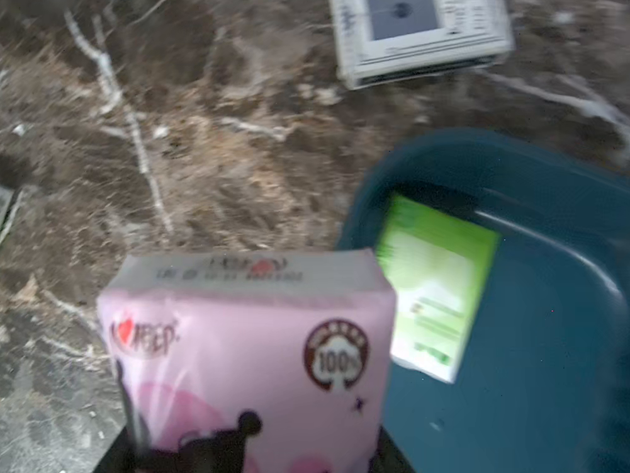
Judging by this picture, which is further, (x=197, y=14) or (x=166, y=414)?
(x=197, y=14)

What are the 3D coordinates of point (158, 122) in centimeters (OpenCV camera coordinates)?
(-10.4, -7.0, 26.0)

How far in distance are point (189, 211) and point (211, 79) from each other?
0.272ft

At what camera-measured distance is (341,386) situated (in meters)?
0.075

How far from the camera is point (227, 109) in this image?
0.860 feet

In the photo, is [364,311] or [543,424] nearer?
[364,311]

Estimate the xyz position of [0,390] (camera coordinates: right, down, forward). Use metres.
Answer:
(-0.195, 0.089, 0.244)

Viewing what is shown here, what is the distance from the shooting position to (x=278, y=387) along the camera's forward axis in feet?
0.240

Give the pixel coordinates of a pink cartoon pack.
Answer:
(247,391)

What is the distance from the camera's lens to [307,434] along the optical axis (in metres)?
0.076

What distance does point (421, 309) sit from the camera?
0.219 meters

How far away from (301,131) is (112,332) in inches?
8.20

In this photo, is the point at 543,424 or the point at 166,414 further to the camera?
the point at 543,424

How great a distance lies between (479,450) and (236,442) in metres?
0.209

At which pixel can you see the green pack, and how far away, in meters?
[434, 286], 0.219 meters

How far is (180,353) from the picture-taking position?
0.070 meters

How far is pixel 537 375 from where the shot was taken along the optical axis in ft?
0.822

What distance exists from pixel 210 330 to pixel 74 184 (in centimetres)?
23.7

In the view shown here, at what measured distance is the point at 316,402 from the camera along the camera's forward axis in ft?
0.246
